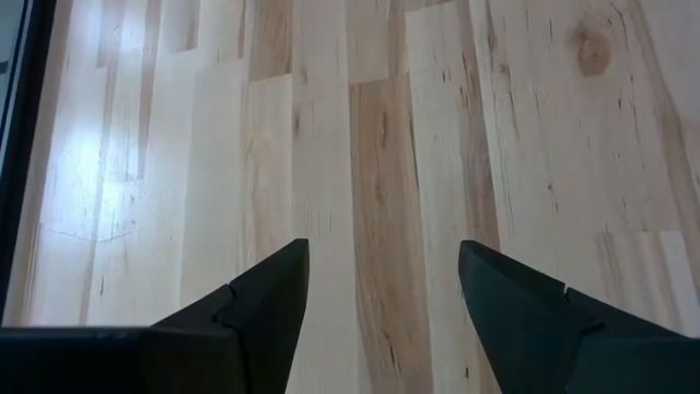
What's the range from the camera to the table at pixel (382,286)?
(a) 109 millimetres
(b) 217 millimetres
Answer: b
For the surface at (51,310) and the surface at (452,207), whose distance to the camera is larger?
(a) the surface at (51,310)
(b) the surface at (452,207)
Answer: a
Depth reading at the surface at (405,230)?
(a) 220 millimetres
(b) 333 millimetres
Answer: a
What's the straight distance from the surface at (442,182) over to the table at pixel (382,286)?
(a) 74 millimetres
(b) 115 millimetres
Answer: a
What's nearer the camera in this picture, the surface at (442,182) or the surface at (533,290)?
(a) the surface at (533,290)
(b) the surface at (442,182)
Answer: a
